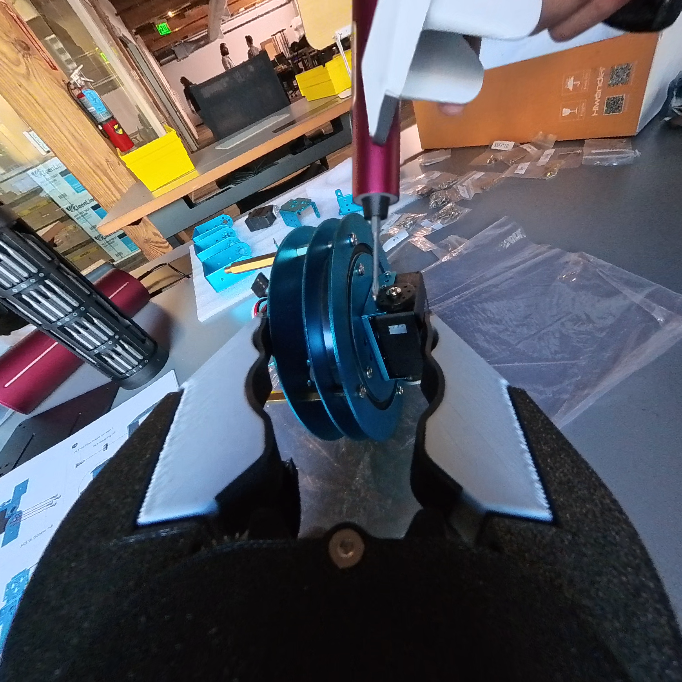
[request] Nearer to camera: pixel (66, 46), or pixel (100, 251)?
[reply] pixel (66, 46)
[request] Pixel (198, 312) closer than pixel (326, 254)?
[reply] no
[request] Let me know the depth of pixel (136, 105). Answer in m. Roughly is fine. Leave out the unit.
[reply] 4.7
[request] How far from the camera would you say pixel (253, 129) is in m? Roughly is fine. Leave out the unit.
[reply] 1.5
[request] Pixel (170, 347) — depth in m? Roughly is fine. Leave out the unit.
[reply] 0.4
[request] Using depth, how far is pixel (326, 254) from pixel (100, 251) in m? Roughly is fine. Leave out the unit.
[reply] 4.5
